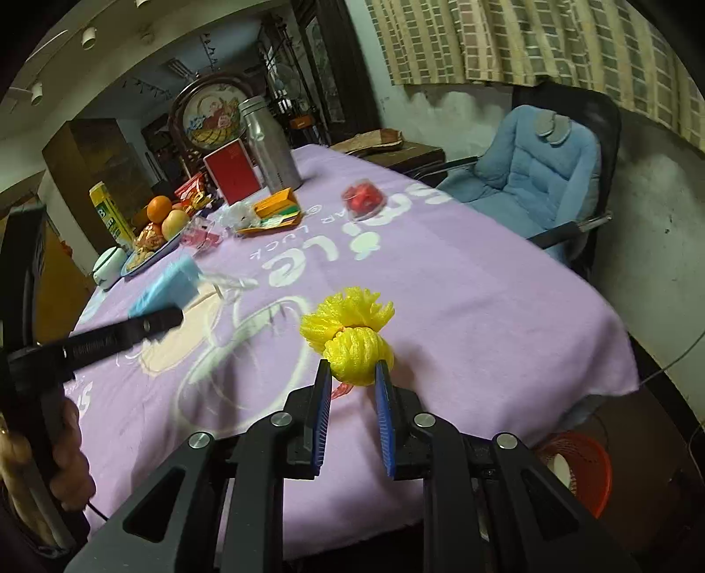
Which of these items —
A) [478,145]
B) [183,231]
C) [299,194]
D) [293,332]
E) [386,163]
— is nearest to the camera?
[293,332]

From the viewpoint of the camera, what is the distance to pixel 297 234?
356 mm

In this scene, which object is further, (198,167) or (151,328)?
(198,167)

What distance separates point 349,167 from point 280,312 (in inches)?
14.46

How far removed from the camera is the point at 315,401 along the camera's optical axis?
8.9 cm

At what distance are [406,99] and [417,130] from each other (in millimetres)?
205

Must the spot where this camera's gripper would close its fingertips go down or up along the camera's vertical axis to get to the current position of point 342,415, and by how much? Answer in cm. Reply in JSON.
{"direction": "down", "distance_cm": 3.6}

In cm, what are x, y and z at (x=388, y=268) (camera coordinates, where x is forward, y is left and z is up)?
(24.8, -3.2, 3.0)

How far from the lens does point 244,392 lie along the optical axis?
19.8 cm

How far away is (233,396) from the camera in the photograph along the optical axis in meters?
0.197

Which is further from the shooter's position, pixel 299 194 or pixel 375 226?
pixel 299 194

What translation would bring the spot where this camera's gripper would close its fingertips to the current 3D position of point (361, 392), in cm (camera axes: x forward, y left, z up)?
(4.0, -0.4, -2.2)

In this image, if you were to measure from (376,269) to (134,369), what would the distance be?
0.332 meters

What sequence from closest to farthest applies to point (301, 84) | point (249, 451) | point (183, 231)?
point (249, 451) → point (183, 231) → point (301, 84)

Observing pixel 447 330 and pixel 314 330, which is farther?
pixel 447 330

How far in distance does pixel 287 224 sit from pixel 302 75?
7.852ft

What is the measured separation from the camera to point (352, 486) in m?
0.126

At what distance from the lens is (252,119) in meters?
0.403

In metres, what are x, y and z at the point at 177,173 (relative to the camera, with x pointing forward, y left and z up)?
(3.619, 3.075, 2.217)

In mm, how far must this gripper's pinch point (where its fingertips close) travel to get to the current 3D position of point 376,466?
57

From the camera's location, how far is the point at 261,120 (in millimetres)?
408

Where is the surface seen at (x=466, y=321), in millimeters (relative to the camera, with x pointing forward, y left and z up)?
(179, -79, -15)

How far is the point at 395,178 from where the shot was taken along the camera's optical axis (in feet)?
1.238

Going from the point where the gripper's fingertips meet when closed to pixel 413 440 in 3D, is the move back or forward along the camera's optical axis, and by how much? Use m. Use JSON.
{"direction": "back", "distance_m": 0.056}

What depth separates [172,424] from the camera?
0.189m

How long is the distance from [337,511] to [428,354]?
0.114 metres
